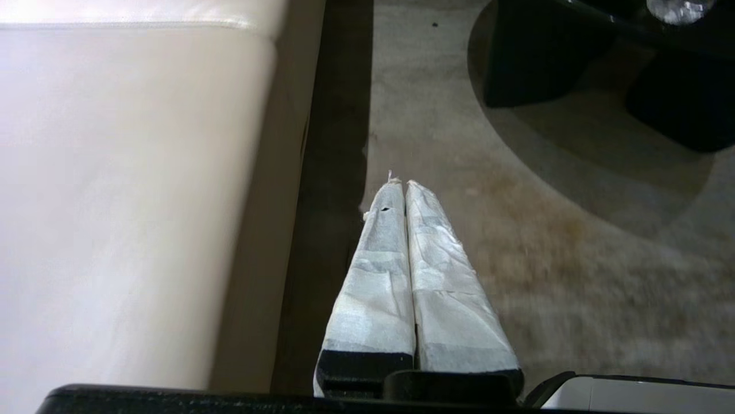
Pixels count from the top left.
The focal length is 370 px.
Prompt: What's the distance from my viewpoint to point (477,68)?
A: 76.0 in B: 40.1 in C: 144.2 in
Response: B

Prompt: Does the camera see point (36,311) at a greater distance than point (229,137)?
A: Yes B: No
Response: B

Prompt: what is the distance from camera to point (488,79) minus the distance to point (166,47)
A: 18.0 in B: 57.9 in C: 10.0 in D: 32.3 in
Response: A

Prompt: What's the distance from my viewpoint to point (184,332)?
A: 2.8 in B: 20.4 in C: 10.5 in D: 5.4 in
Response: C

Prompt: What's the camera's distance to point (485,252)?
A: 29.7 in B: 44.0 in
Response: A

